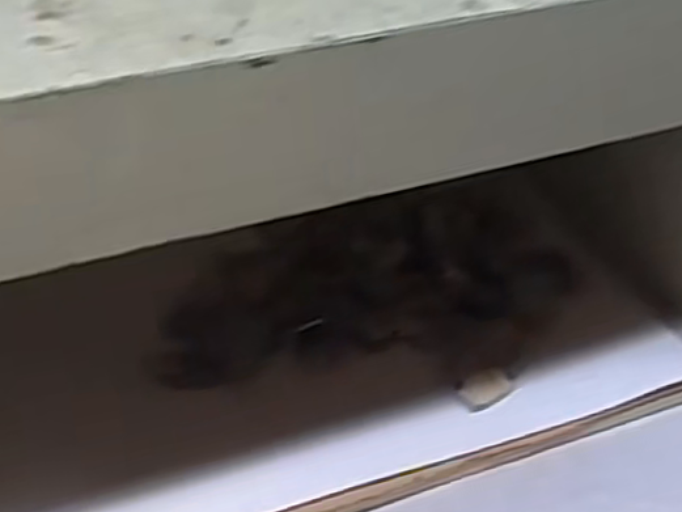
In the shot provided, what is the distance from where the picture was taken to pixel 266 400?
545 millimetres

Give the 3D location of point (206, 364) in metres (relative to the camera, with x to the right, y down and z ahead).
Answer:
(-0.085, 0.069, 0.552)

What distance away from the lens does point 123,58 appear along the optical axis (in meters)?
0.29

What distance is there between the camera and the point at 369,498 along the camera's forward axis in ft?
1.55

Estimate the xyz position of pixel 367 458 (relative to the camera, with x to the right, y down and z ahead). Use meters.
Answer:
(0.016, 0.124, 0.526)

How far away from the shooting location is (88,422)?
53.2cm

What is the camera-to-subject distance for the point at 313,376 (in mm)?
550

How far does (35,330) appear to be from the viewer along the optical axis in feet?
1.76

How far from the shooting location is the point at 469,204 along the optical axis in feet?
2.14

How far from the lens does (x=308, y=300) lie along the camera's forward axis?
581 mm

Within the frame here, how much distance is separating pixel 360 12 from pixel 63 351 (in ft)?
1.03

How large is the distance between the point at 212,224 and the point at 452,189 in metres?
0.36

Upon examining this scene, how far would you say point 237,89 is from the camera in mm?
301

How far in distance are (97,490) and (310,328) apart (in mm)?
164

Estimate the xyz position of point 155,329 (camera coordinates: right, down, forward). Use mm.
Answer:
(-118, 47, 559)

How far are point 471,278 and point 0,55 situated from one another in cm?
37.5

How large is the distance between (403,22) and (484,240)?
34.4cm

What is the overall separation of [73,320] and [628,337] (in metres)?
0.36
